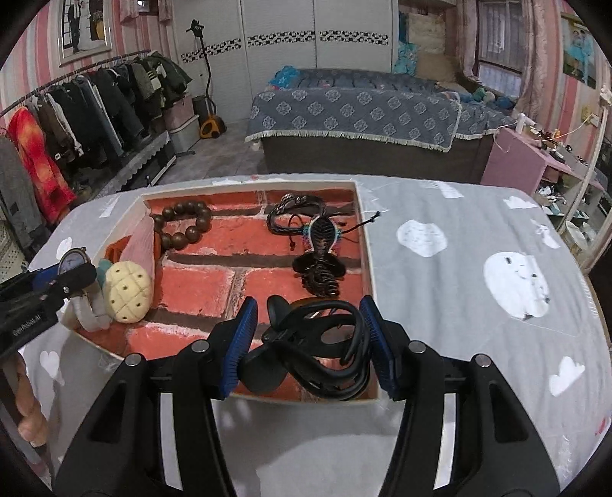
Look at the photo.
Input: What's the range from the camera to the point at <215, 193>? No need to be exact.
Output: The depth is 30 cm.
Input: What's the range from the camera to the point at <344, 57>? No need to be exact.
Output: The depth is 237 cm.
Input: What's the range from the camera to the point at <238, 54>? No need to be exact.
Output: The depth is 232 cm.
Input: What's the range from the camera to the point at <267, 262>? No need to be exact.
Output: The depth is 24 cm.
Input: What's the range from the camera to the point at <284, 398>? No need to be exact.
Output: The depth is 15 cm.
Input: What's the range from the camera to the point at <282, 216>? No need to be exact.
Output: The depth is 29 cm.
